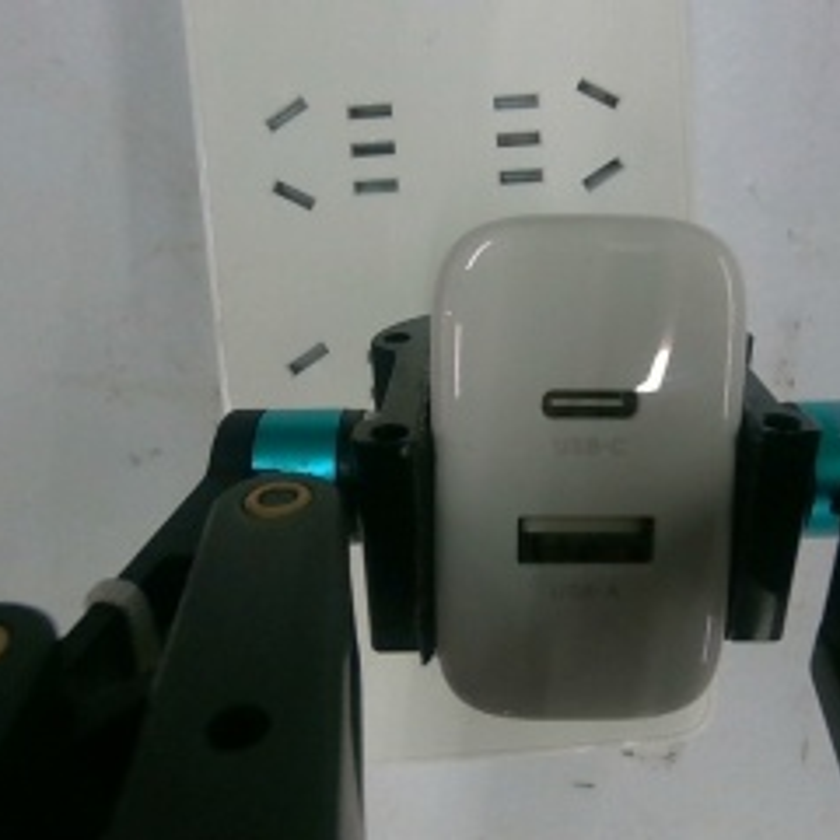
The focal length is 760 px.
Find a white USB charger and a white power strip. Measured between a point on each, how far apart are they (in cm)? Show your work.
White USB charger: pixel (586, 474), depth ~ 8.6 cm
White power strip: pixel (453, 159), depth ~ 13.2 cm
Offset in the image plane ~ 5.4 cm
Depth offset = 13.2 - 8.6 = 4.6 cm
Distance = sqrt(offset in the image plane**2 + depth offset**2) = sqrt(5.4**2 + 4.6**2) = 7.1 cm
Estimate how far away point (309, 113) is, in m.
0.130
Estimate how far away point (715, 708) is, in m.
0.173
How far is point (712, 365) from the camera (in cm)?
8.5
